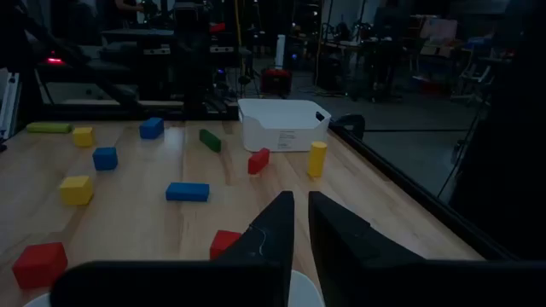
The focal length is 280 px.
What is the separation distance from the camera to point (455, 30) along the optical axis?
4.880 m

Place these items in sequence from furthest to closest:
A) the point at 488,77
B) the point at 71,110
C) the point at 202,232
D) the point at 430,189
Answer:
the point at 488,77 > the point at 430,189 > the point at 71,110 > the point at 202,232

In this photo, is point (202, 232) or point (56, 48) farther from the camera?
point (56, 48)

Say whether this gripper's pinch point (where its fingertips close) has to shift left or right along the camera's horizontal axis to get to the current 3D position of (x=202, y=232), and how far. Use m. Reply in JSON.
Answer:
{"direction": "left", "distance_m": 0.105}

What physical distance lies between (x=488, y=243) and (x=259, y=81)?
4674 mm

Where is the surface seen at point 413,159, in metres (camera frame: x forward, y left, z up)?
(2.749, -1.366, -0.054)

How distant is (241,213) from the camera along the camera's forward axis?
0.401m

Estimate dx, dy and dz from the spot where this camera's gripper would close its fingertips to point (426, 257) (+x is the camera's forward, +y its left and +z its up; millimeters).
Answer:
(243, -182, -114)

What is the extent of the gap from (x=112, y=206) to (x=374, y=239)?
0.411 meters

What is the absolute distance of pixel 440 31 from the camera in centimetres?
488.7

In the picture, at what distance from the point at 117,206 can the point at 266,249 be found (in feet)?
1.302

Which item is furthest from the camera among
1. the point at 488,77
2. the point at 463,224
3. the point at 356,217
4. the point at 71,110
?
the point at 488,77

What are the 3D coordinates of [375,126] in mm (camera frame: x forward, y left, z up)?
(3564, -1285, 358)

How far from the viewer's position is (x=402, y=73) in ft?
17.439

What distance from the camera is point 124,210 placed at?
1.258ft

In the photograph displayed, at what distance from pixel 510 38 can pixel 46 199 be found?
3258 millimetres

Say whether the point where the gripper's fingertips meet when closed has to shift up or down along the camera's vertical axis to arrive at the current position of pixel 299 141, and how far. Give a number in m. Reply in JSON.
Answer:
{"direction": "up", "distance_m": 0.047}

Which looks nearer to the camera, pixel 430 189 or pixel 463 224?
pixel 463 224

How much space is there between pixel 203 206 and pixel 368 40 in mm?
4855

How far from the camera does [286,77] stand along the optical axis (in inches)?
181.01

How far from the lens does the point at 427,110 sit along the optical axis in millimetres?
4483

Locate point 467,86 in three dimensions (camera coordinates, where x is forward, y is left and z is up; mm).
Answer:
(4969, -3469, 1227)

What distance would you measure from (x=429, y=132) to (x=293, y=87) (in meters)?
2.359

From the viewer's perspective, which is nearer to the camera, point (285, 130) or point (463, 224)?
point (463, 224)

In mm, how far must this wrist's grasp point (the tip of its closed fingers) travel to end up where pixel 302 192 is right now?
362

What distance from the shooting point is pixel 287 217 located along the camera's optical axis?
0.263 feet

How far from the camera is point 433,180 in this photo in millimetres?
2397
